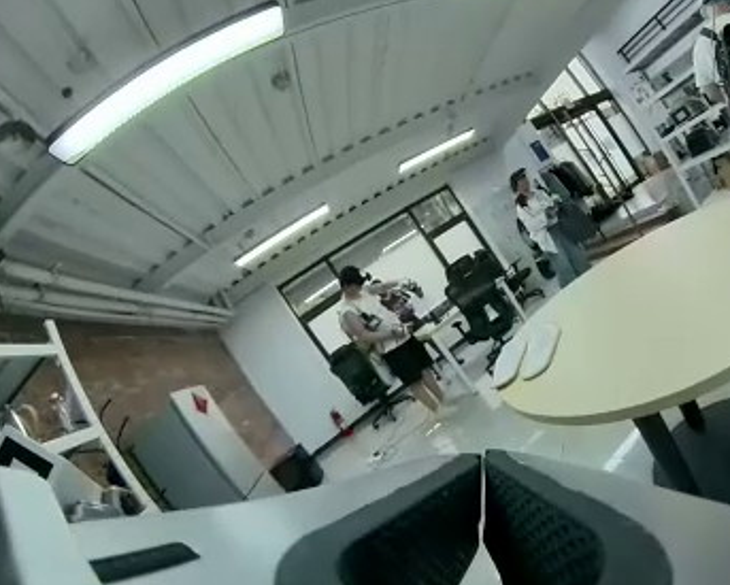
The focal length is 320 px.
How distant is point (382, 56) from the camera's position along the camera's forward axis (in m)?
2.426

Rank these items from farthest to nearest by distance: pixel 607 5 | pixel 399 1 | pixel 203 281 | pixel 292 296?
pixel 292 296 → pixel 203 281 → pixel 607 5 → pixel 399 1

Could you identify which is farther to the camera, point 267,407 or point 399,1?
point 267,407

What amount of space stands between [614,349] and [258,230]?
4.305 meters

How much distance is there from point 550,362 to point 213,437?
2449mm

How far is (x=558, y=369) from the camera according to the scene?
0.609 m

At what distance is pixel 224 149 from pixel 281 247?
2.770m

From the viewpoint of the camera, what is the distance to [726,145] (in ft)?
5.148

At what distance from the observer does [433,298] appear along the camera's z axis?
532.9cm

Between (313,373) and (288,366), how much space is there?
42.1cm

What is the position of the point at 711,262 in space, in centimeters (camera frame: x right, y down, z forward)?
(75.7, -7.1, 44.2)

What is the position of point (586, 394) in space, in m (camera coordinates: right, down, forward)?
(0.370, 0.185, 0.452)

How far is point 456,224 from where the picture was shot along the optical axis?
5.512 meters

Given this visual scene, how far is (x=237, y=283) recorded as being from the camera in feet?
17.783

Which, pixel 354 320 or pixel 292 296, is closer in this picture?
pixel 354 320

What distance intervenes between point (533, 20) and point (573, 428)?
13.155 ft

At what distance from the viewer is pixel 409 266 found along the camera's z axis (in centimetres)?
549.2

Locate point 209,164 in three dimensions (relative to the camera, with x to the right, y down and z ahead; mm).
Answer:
(-1328, -1021, 2649)

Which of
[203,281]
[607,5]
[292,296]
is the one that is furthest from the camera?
[292,296]

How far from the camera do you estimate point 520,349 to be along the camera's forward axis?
0.862 metres

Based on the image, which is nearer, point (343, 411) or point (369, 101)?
point (369, 101)

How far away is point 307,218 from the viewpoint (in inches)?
151.52

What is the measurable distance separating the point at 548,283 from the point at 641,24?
25.602 feet
